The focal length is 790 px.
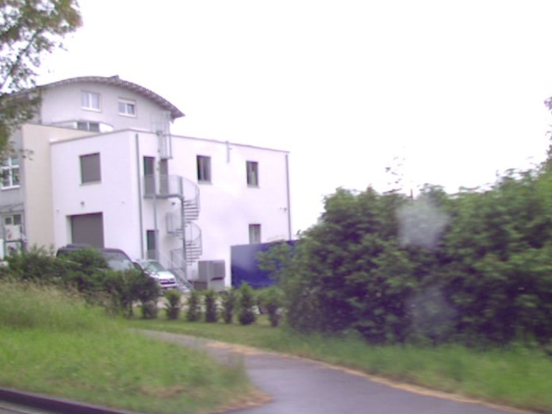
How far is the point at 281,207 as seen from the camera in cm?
5819

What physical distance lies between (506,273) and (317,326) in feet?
14.9

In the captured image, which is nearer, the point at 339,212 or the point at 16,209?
the point at 339,212

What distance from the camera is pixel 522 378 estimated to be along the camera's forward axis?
7.48 m

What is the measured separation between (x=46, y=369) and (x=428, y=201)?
6073 mm

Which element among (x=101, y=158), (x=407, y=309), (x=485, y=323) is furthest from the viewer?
(x=101, y=158)

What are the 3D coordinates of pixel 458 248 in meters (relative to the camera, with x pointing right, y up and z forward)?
(2.50, -0.56, 10.73)

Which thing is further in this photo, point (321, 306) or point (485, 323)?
point (321, 306)

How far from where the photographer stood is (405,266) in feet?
38.2

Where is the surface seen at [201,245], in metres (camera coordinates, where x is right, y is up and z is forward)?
(-4.72, -2.44, 50.93)

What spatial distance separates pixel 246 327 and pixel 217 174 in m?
36.0

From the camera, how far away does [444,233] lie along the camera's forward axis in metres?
11.7

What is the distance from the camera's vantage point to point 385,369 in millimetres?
9023

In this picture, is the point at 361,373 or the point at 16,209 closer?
the point at 361,373

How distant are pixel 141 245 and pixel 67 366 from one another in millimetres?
37307

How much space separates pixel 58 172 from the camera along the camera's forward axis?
50.4 metres

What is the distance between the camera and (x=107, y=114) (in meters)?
63.1

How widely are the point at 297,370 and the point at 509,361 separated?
100.0 inches

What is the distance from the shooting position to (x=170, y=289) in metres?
21.4

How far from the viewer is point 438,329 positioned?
10982 millimetres

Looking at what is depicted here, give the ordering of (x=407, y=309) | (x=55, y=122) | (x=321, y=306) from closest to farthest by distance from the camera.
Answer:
(x=407, y=309)
(x=321, y=306)
(x=55, y=122)

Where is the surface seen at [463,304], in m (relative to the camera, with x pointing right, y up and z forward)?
(2.74, -1.39, 11.38)

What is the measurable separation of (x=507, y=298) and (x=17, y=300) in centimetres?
1057
